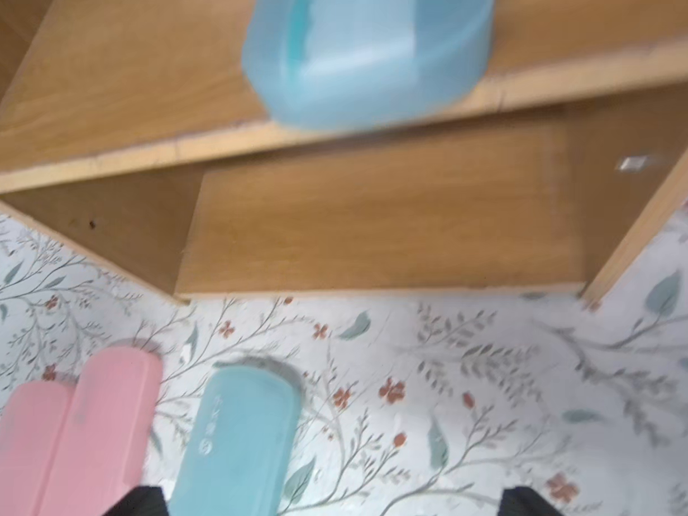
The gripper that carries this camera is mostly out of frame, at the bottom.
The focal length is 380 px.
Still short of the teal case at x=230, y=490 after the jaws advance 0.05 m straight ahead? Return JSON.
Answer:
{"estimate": true}
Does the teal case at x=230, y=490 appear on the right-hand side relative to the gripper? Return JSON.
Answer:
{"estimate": false}
